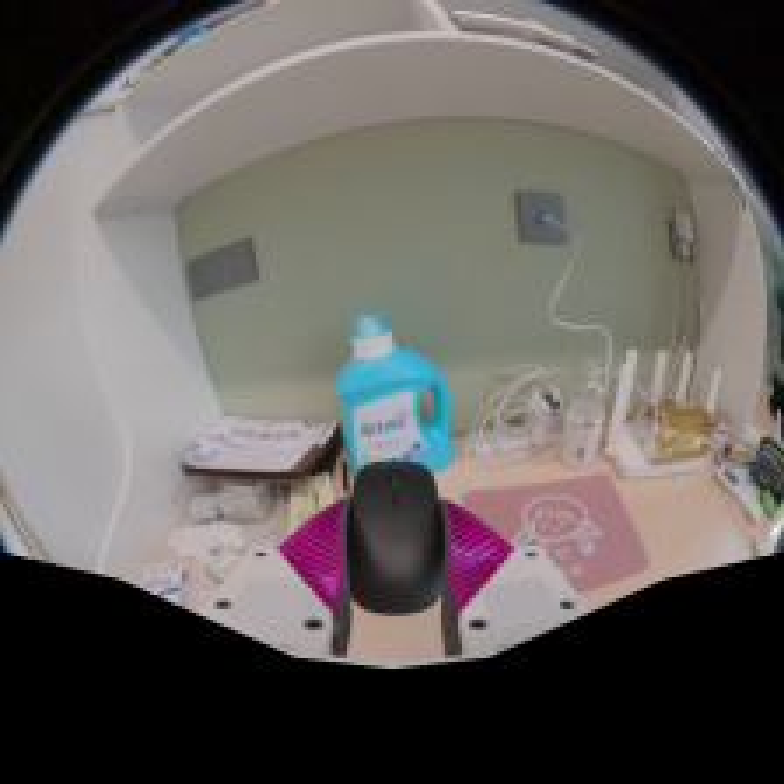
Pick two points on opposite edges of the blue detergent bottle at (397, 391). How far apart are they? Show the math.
Real size ≈ 16.4 cm
Endpoints: (341, 396), (446, 388)
Size in the image = √((446 − 341)² + (396 − 388)²) = 105 px
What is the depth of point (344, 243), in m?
0.47
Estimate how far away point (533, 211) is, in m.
0.40
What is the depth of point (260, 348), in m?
0.57
